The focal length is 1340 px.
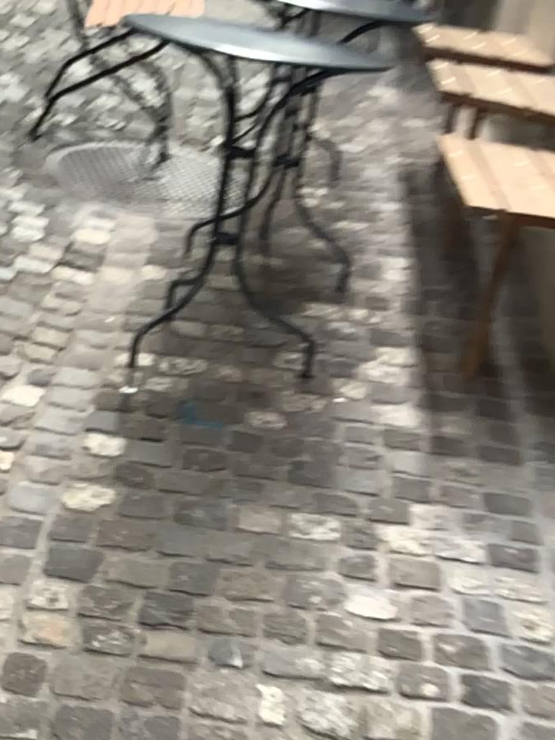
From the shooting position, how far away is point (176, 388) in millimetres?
3001

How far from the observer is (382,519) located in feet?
8.59

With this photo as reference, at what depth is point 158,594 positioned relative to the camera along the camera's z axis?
2311 mm

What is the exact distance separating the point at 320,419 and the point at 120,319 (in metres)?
0.62

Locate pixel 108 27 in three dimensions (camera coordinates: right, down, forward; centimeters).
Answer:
(-56, -114, 448)

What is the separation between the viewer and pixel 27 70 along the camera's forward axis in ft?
16.2

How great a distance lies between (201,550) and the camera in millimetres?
2448

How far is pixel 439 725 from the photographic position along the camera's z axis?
2.10 meters

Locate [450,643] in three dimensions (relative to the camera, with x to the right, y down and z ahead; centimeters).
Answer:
(30, 47, 229)

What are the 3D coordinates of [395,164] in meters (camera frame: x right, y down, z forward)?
(0.40, -0.71, 4.69)

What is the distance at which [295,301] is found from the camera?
3535mm

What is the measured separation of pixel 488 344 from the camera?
3302 mm

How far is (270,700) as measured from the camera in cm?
210
